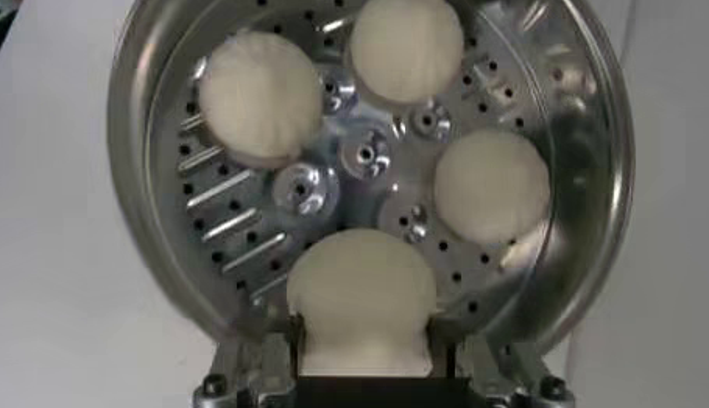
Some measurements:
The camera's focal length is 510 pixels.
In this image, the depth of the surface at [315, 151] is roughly 340 millimeters.
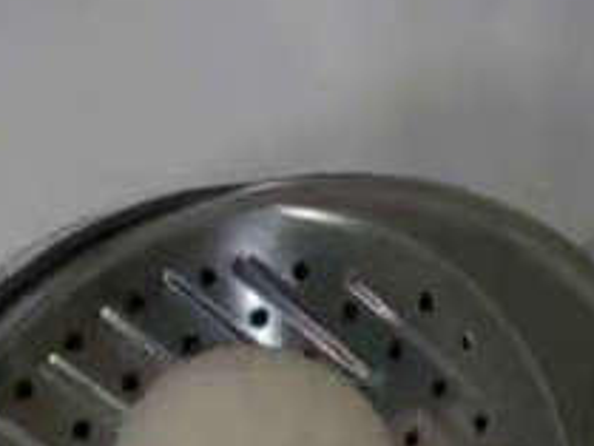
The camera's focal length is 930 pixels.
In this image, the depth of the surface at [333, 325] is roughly 348 millimeters.
